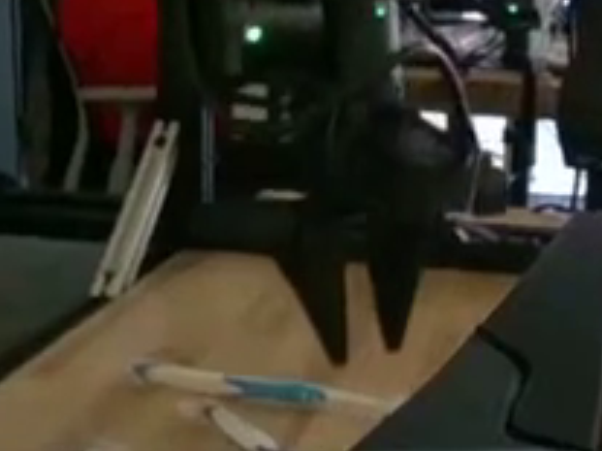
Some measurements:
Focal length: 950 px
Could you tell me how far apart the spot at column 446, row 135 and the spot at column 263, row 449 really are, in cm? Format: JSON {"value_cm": 18.3}
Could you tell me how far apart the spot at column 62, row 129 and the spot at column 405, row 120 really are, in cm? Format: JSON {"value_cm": 201.8}
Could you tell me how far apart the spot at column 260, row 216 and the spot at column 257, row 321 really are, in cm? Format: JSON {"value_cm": 16.3}
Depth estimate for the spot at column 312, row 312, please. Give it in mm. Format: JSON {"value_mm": 545}
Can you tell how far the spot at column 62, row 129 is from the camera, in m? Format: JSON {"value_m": 2.419}
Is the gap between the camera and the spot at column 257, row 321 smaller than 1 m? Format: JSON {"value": true}
